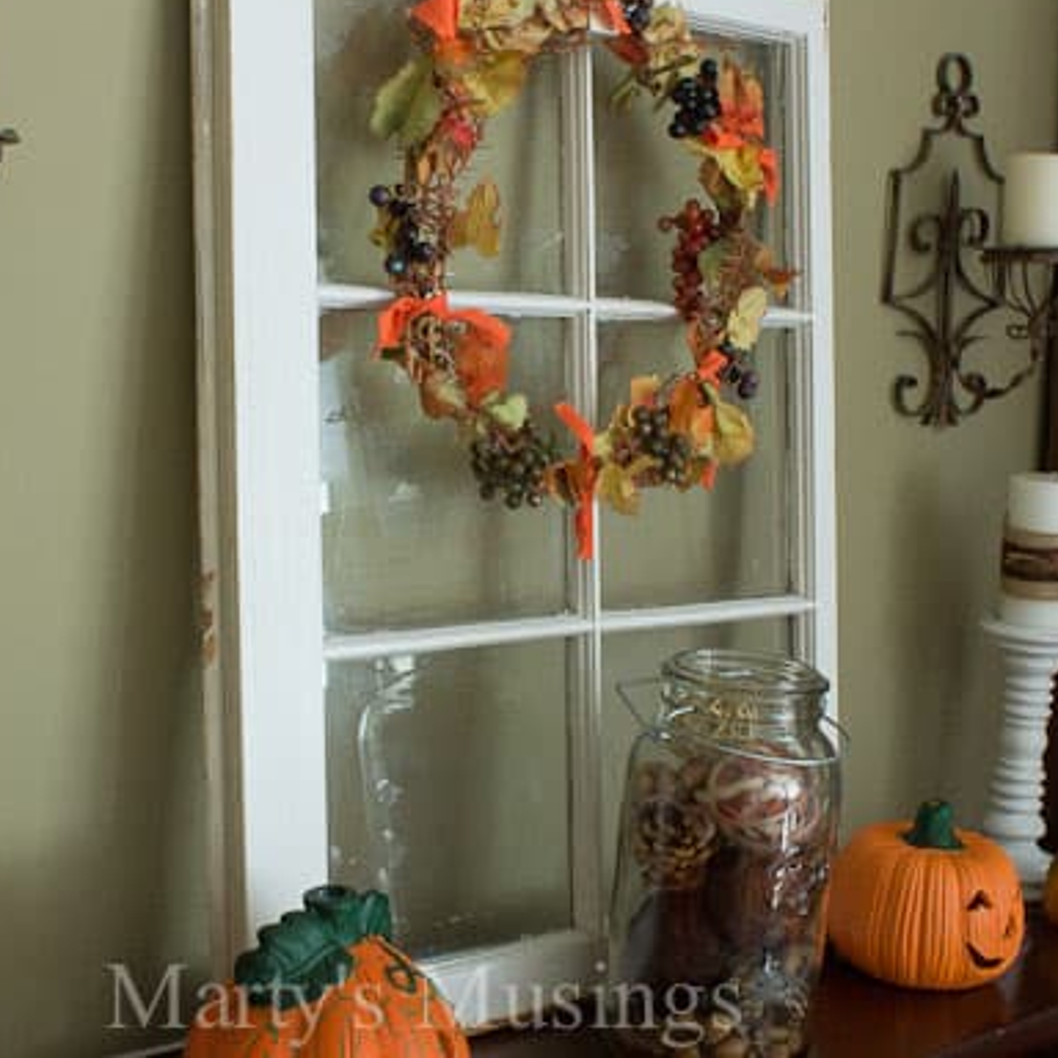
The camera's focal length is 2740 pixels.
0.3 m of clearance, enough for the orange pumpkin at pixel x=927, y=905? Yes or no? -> Yes
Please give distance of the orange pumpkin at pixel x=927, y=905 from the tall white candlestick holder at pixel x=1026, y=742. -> 0.27 m
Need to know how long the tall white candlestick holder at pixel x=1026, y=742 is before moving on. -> 0.21 m
